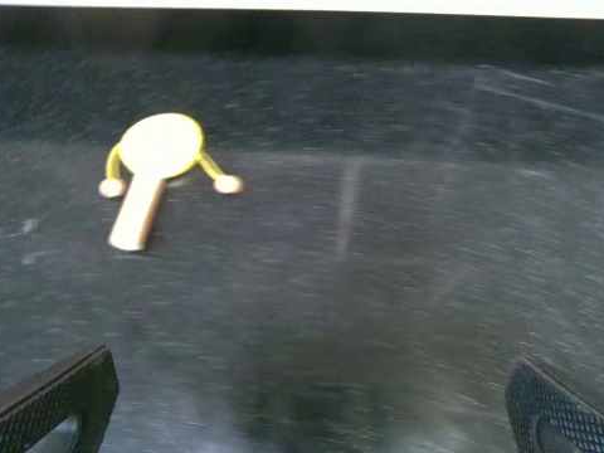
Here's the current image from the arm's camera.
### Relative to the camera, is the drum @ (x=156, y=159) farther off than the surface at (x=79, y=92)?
no

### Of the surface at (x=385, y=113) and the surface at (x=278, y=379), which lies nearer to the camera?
The surface at (x=278, y=379), it seems.

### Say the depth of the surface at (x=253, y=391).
It's roughly 8.6 inches from the lens.

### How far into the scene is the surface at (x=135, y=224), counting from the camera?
The depth is 10.1 inches.

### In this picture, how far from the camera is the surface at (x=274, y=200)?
The camera is 10.6 inches from the surface at (x=274, y=200).

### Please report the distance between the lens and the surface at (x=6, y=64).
13.2 inches or so.

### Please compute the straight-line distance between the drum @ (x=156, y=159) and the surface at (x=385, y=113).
Best guess: 6.3 inches.

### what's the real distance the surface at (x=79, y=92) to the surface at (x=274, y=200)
Around 7.1 inches, point to point.

